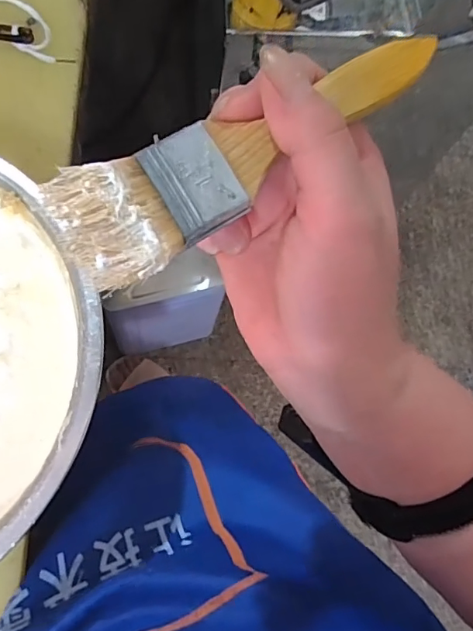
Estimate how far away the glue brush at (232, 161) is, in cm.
16.4
